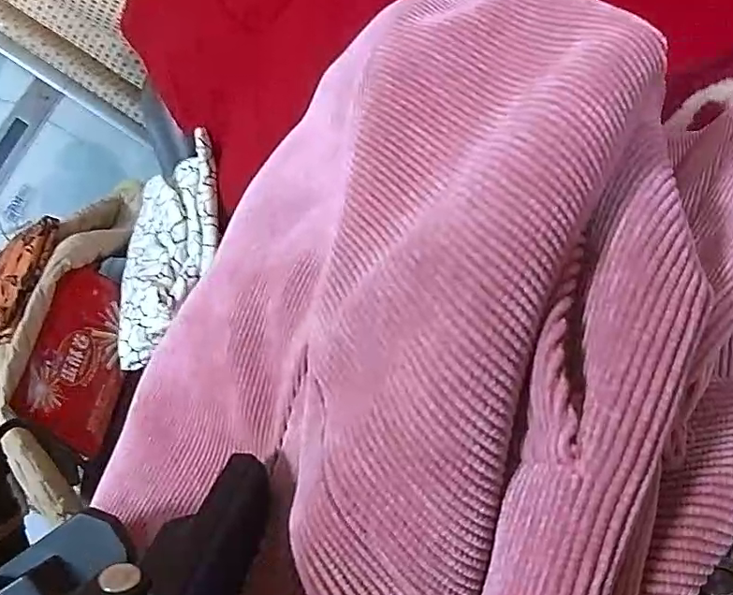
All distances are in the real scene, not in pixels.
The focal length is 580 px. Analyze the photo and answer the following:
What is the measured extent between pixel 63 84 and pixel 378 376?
57.24 inches

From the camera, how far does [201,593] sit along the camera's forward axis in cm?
8.1

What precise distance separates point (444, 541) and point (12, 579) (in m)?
0.109

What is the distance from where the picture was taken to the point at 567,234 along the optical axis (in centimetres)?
8.5

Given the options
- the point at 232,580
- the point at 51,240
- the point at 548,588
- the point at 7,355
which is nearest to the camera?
the point at 548,588

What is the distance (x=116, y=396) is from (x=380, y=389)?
92.9 centimetres

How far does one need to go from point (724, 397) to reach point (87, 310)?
38.05 inches

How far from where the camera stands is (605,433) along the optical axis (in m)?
0.074

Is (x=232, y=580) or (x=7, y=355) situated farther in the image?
(x=7, y=355)

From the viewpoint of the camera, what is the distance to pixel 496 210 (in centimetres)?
8.8

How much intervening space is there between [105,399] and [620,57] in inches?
37.86

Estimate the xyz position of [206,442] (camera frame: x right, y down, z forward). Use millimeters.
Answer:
(-40, 36, 136)

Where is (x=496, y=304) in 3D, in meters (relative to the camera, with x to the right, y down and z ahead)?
(0.019, 0.001, 0.084)

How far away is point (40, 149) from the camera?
118.6 centimetres

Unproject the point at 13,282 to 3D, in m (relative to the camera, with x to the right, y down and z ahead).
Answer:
(-0.582, -0.028, 0.817)

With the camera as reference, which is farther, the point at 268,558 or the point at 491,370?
the point at 268,558

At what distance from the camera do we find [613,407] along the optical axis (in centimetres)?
7.5

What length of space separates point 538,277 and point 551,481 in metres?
0.030

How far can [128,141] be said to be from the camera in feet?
4.268

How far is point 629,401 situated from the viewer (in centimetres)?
7.5

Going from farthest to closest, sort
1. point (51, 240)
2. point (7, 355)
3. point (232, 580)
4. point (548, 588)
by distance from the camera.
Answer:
point (51, 240), point (7, 355), point (232, 580), point (548, 588)

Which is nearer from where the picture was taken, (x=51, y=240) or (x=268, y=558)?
(x=268, y=558)

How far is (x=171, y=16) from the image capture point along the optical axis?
2.419 feet
